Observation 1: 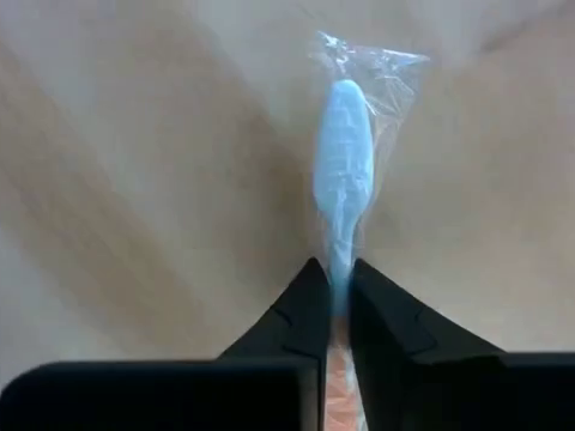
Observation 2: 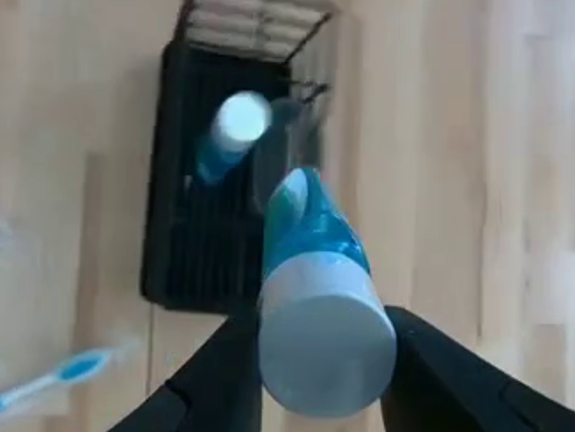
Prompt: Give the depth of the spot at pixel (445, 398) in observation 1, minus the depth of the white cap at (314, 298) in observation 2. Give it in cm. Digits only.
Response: -3.9

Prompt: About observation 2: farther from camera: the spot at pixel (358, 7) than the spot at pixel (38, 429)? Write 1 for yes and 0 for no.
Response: 1

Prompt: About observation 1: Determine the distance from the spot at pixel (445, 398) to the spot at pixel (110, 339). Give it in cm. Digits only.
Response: 9.5

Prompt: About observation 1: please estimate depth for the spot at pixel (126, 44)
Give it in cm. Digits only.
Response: 9.6

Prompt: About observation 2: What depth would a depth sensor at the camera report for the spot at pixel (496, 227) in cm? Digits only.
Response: 42.5

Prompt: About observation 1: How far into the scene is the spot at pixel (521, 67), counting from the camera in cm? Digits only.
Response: 9.9

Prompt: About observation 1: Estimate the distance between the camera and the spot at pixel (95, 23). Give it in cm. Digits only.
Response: 9.5

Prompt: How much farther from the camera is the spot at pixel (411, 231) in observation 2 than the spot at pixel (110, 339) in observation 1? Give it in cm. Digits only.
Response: 29.2

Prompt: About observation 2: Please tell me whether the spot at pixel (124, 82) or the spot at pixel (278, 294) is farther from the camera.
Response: spot at pixel (124, 82)

